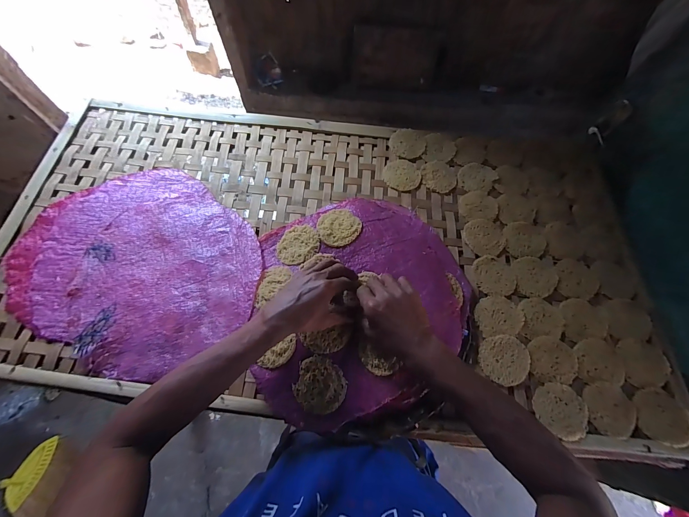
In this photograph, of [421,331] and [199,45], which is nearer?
[421,331]

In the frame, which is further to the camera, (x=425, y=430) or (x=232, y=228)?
(x=232, y=228)

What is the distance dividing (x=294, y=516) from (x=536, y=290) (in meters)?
0.506

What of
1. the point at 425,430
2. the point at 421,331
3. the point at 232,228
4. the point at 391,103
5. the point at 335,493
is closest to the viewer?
the point at 335,493

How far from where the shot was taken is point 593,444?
435 mm

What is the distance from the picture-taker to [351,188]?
626 mm

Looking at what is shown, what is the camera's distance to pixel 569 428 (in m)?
0.443

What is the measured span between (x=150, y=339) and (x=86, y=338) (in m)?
0.096

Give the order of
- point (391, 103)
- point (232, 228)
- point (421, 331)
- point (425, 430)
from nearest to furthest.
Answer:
point (421, 331) → point (425, 430) → point (232, 228) → point (391, 103)

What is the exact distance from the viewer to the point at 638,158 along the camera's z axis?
0.597 m

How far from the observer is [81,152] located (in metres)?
0.635

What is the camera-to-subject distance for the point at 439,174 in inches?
25.03

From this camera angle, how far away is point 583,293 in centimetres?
53.3

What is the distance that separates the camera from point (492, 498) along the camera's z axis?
1095mm

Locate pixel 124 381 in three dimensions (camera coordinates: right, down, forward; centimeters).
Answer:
(-33.4, 18.7, 45.0)

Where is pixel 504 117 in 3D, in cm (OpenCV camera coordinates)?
(47.9, -42.1, 88.4)

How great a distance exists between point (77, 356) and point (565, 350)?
30.66 inches

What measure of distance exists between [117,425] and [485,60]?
1.098 m

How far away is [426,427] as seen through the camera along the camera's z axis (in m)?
0.436

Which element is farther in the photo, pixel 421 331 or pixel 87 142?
pixel 87 142

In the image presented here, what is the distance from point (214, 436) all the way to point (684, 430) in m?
1.327

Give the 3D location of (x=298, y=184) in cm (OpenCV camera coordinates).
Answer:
(-9.7, -15.6, 62.7)

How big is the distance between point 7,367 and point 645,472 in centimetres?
128.1
